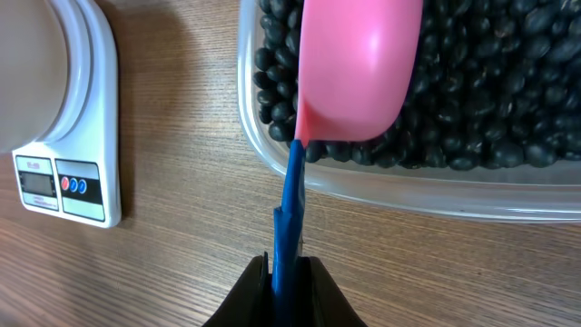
Query: From the camera's point of view, which is nearer: point (489, 216) or point (423, 219)?
Result: point (489, 216)
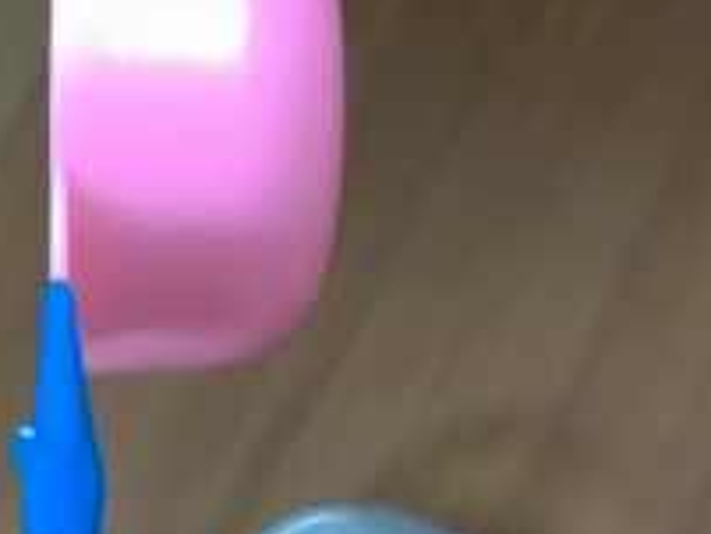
Query: From the camera's point of view, which is nearer: point (620, 518) or point (228, 443)?
Result: point (620, 518)
